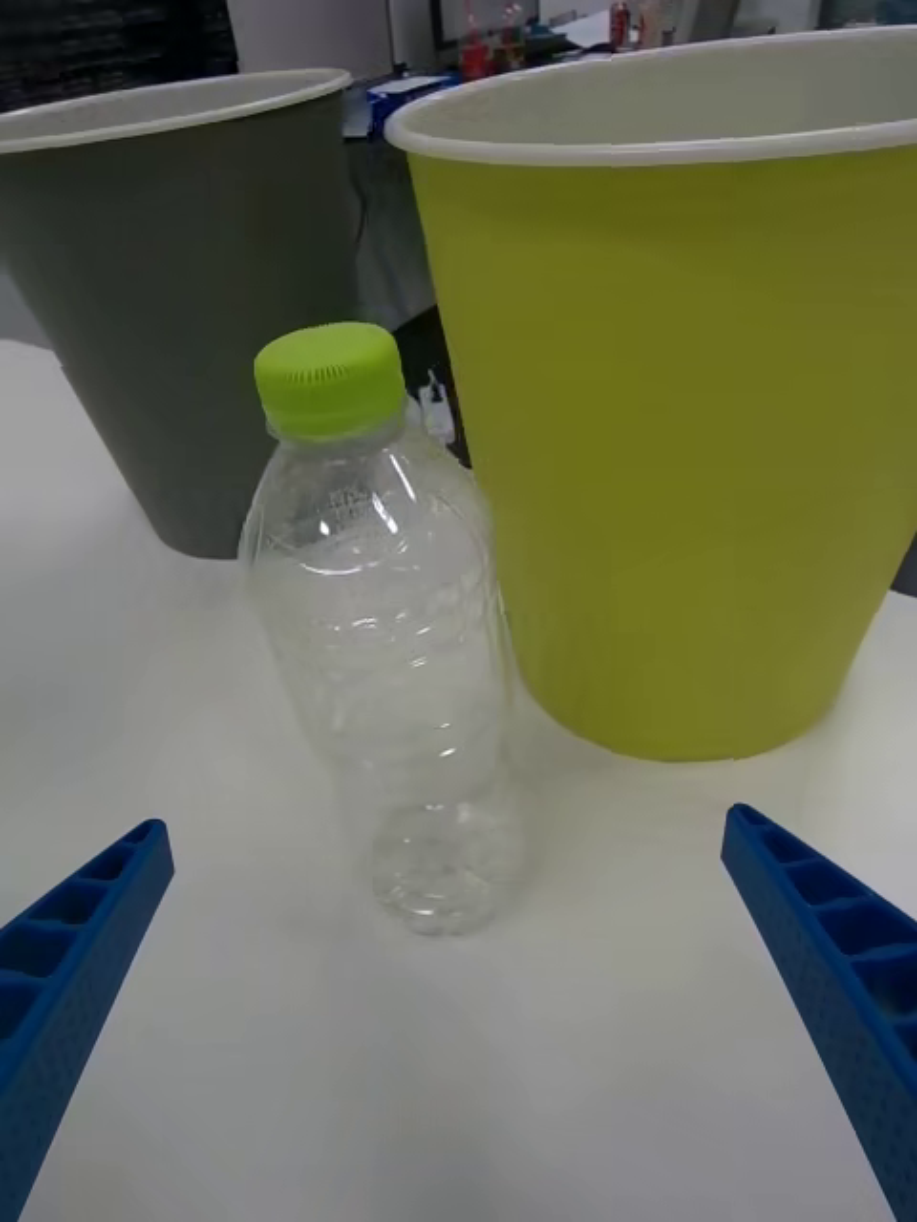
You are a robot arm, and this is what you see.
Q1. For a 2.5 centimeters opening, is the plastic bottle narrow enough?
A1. Nope

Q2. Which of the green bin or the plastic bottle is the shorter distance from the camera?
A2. The plastic bottle

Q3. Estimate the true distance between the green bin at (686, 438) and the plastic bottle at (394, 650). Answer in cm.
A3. 10.0 centimeters

